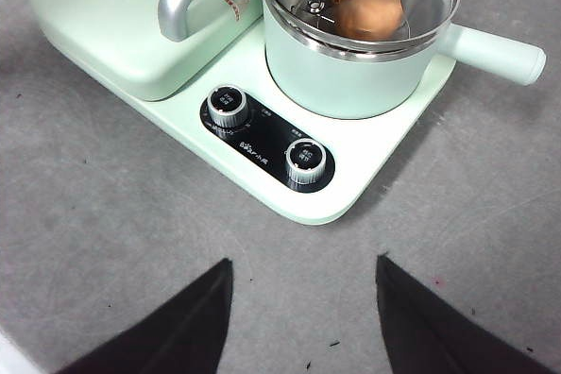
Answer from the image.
the orange-brown potato at (366, 3) depth along approach from the jaw tips - 10.2 inches
jaw tips to the steamer at (357, 76) forward along the tool axis - 8.8 inches
pre-approach gripper alignment for the orange-brown potato at (366, 3) - 2.0 inches right / 2.9 inches up
wrist-cam gripper alignment to the steamer at (357, 76) - 1.6 inches right / 0.8 inches up
